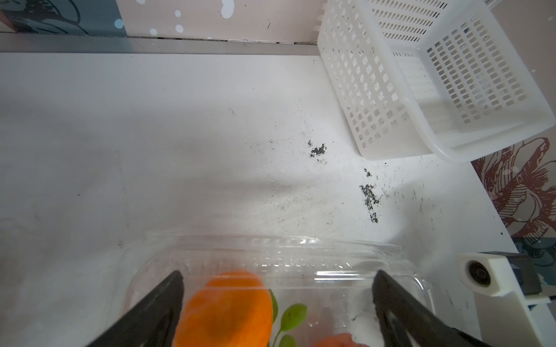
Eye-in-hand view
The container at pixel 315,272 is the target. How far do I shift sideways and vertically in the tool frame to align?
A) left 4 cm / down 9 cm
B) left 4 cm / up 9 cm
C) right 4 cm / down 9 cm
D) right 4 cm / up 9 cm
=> C) right 4 cm / down 9 cm
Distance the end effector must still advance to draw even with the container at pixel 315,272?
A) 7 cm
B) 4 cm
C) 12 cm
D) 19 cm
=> A) 7 cm
